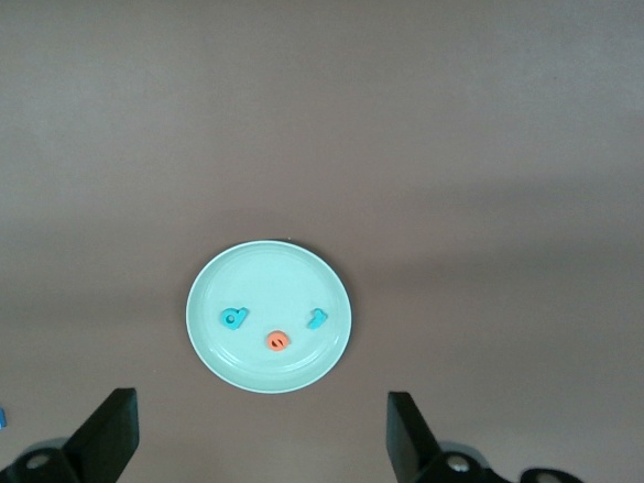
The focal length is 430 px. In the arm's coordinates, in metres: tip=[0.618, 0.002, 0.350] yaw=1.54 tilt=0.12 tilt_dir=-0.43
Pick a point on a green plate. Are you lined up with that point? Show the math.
Green plate: pixel (260, 274)
Spot straight below the gripper: (296, 229)
Error right in the picture: about -0.043 m
Error up in the picture: about -0.054 m
Picture right, in the arm's axes = (cos(yaw), sin(yaw)) = (cos(1.54), sin(1.54)) = (0.031, 1.000)
Picture up, in the arm's axes = (-sin(yaw), cos(yaw)) = (-1.000, 0.031)
Move = error right * picture right + error up * picture up = -0.043 * (0.031, 1.000) + (-0.054) * (-1.000, 0.031) = (0.053, -0.045) m
New position = tip + move = (0.618, 0.002) + (0.053, -0.045) = (0.671, -0.043) m
Distance to move = sqrt(0.053^2 + (-0.045)^2) = 0.070 m
Lined up (within 0.02 m)? 0.070 >= 0.02, so no
